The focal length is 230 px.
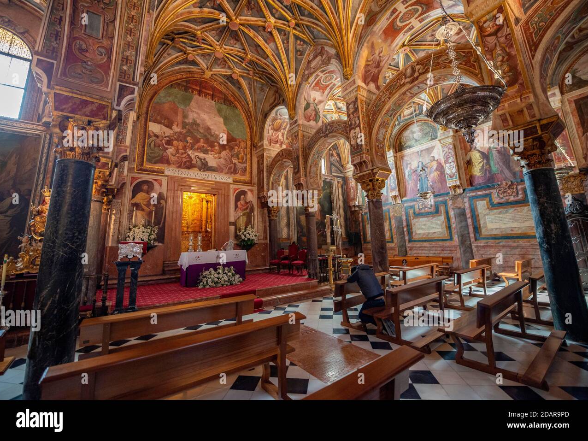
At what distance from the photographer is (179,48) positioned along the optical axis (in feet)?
34.5

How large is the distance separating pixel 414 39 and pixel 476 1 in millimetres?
5705

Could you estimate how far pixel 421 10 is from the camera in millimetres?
7147

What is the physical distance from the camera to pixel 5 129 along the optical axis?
7320 millimetres

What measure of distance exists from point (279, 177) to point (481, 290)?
10098mm

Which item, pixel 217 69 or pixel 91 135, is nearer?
pixel 91 135

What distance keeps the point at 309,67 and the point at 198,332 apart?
11.1 m

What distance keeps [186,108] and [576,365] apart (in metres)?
14.7

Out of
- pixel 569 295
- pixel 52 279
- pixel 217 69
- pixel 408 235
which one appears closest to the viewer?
pixel 52 279

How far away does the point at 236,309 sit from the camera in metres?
3.63

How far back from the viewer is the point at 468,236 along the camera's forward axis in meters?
11.2

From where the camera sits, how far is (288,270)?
38.9ft

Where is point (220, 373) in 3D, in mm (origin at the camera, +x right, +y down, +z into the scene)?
(-669, 1397, 2066)

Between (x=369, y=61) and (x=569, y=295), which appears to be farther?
(x=369, y=61)

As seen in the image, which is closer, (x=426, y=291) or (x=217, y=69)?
(x=426, y=291)

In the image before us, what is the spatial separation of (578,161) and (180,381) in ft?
41.1

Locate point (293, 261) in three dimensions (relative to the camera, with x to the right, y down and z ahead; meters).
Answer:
(-0.02, 1.94, 10.74)

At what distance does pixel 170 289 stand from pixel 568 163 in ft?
47.3

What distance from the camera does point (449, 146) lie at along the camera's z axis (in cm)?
1191

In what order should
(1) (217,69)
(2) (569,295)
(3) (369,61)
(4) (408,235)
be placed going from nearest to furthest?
(2) (569,295) < (3) (369,61) < (1) (217,69) < (4) (408,235)

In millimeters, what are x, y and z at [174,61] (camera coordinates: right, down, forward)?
(-5608, -7465, 10689)

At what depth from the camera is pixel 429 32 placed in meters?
9.44

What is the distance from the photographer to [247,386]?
2.87 m
